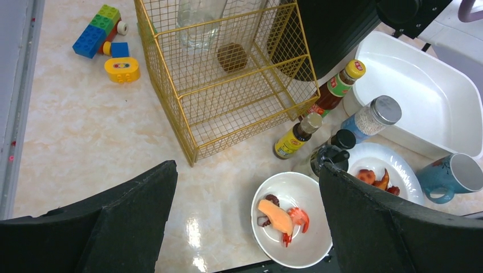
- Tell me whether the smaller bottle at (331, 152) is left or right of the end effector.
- Right, as far as I can tell.
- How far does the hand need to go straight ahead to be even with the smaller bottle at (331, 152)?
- 0.175 m forward.
